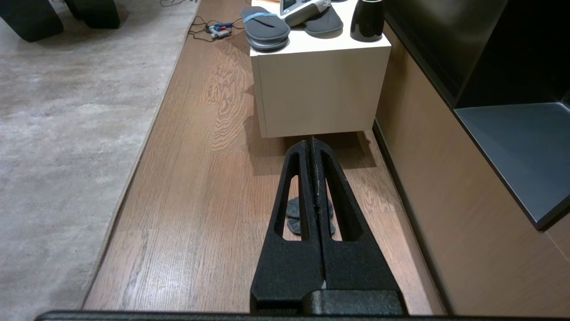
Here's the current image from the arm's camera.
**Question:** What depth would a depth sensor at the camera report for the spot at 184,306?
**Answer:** 71.6 cm

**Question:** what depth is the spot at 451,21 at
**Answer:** 62.2 cm

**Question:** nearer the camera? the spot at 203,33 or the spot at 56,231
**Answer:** the spot at 56,231

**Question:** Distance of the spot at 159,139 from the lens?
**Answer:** 112.8 cm

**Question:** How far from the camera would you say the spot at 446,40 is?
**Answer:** 64.4 cm

